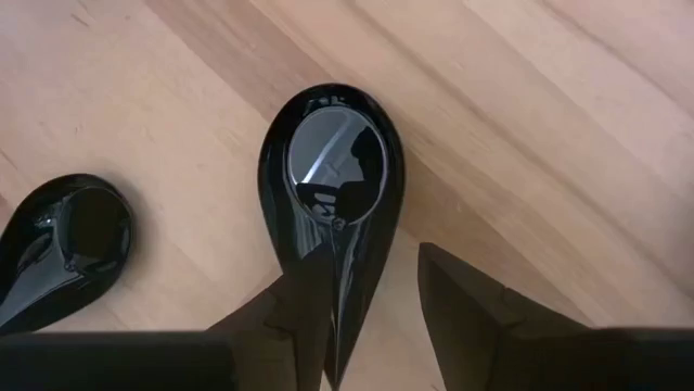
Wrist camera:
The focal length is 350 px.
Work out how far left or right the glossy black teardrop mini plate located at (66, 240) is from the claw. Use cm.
12 left
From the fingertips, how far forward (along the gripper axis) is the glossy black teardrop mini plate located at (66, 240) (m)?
0.03
